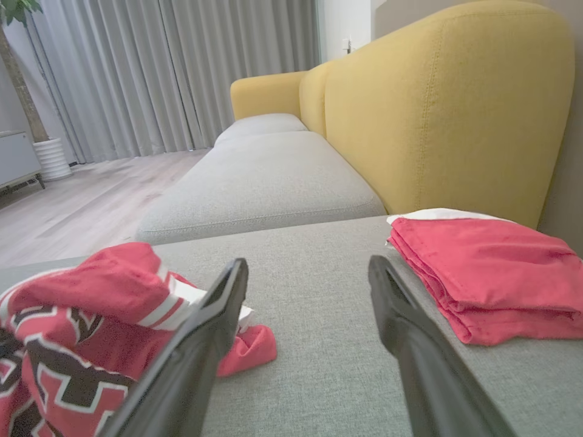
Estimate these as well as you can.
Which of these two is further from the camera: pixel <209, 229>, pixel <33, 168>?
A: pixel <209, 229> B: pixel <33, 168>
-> B
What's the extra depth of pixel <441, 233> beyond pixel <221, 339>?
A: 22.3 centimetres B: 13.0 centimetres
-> A
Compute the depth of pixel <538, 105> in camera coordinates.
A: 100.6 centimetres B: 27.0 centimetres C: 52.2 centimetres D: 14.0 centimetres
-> C
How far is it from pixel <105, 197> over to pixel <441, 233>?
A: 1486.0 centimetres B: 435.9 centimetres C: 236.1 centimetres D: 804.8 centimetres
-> C
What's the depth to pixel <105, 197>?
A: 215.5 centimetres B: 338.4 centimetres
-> A
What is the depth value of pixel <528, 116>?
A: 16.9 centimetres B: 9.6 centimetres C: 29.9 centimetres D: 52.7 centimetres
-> D
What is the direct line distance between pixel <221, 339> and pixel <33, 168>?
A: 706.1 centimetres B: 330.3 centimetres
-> B
